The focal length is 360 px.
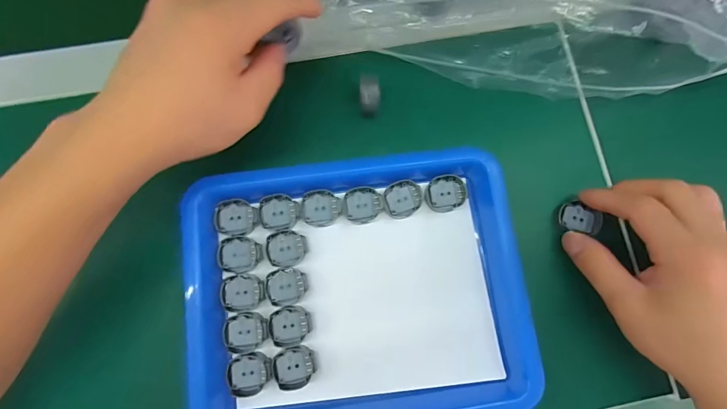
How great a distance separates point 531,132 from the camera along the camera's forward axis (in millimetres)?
321

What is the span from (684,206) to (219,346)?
12.03 inches

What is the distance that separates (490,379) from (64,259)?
262mm

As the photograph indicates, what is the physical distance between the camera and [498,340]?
250mm

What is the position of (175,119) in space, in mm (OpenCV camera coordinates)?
(-92, -41, 176)

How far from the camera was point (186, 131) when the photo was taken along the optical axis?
18.3 centimetres

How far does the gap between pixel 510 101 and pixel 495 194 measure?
4.57 inches

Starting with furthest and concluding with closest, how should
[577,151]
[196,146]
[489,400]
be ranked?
[577,151] → [489,400] → [196,146]

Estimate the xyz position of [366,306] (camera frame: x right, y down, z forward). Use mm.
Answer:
(2, 71, 253)

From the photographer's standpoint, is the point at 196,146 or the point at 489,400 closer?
the point at 196,146

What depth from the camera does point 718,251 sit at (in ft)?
0.666

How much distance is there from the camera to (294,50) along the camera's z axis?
0.238 meters

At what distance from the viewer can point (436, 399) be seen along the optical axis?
0.242 meters

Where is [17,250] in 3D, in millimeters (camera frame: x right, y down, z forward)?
(-163, 22, 170)

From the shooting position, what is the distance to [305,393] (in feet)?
0.776

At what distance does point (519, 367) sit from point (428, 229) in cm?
10.8

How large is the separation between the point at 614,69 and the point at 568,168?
0.086 meters

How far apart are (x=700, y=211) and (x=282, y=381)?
11.11 inches

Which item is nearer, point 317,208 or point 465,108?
point 317,208

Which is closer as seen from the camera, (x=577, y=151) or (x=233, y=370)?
(x=233, y=370)

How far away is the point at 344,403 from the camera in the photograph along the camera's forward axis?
0.804ft

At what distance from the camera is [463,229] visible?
263mm

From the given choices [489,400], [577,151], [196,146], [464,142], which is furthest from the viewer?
[464,142]
